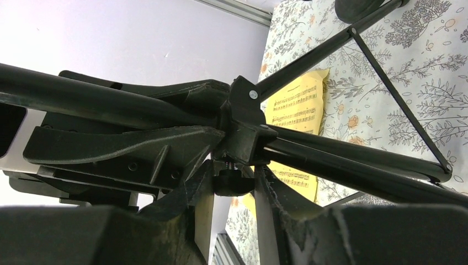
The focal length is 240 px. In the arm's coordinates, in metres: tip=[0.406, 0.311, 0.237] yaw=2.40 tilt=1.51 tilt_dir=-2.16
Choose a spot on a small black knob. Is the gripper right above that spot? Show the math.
Small black knob: pixel (234, 183)
Where the gripper would land: (234, 164)
Offset right in the picture: about 0.009 m
Offset up in the picture: about -0.016 m
Picture right, in the arm's axes = (cos(yaw), sin(yaw)) = (cos(2.40), sin(2.40)) = (-0.737, 0.675)
Picture up, in the arm's axes = (-sin(yaw), cos(yaw)) = (-0.675, -0.737)
Move = offset right * picture right + offset up * picture up = 0.009 * (-0.737, 0.675) + (-0.016) * (-0.675, -0.737) = (0.004, 0.018) m
Goal = tip + move = (0.406, 0.311) + (0.004, 0.018) = (0.410, 0.329) m
Distance to move = sqrt(0.004^2 + 0.018^2) = 0.018 m
Lined up (within 0.02 m)? 0.018 < 0.02, so yes
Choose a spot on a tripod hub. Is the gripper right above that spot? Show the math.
Tripod hub: pixel (243, 118)
Where the gripper would land: (234, 164)
Offset right in the picture: about 0.027 m
Offset up in the picture: about 0.017 m
Picture right, in the arm's axes = (cos(yaw), sin(yaw)) = (cos(2.40), sin(2.40)) = (-0.737, 0.675)
Picture up, in the arm's axes = (-sin(yaw), cos(yaw)) = (-0.675, -0.737)
Move = offset right * picture right + offset up * picture up = 0.027 * (-0.737, 0.675) + 0.017 * (-0.675, -0.737) = (-0.031, 0.006) m
Goal = tip + move = (0.406, 0.311) + (-0.031, 0.006) = (0.375, 0.317) m
Distance to move = sqrt((-0.031)^2 + 0.006^2) = 0.032 m
Lined up (within 0.02 m)? 0.032 >= 0.02, so no
